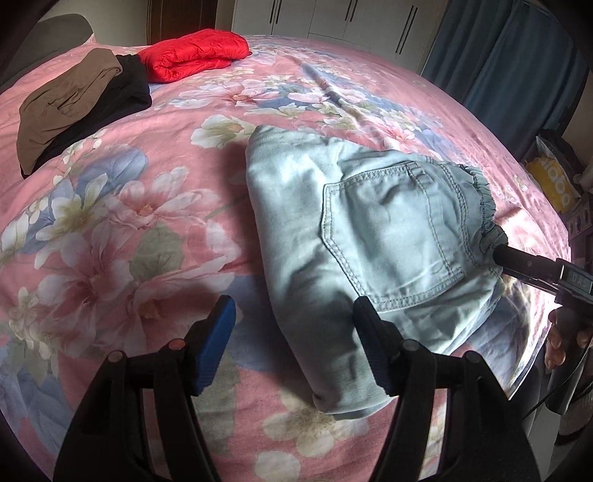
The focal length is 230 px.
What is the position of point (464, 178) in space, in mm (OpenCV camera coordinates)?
(155, -58, 161)

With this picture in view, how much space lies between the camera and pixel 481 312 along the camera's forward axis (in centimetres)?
12.5

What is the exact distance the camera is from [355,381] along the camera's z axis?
87mm

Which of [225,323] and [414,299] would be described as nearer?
[225,323]

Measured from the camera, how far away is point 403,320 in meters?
0.120

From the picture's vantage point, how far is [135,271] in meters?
0.119

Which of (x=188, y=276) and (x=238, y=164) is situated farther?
(x=238, y=164)

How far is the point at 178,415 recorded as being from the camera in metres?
0.041

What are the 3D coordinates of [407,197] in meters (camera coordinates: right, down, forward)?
(0.082, -0.033, 0.152)

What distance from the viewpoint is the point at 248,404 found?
0.298 feet

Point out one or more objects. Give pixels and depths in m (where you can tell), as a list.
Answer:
- brown garment (63, 108)
- bed (371, 67): 0.566 m
- folded red jacket (195, 54)

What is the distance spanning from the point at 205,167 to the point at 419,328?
8.13 inches

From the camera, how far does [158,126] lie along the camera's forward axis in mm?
211

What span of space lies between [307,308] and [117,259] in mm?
131

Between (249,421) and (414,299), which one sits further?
(414,299)

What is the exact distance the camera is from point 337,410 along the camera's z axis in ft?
0.269

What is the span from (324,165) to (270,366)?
0.138 meters

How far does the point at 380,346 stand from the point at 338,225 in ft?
0.271
